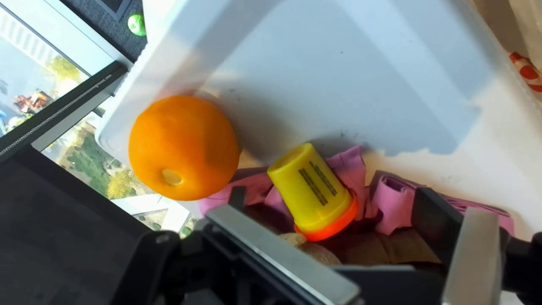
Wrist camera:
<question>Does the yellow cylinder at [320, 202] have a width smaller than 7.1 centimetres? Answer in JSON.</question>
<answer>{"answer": true}</answer>
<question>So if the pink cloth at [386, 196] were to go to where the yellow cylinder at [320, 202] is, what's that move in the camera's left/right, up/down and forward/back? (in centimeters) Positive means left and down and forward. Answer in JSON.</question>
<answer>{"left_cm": 5, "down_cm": 0, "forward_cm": -1}</answer>
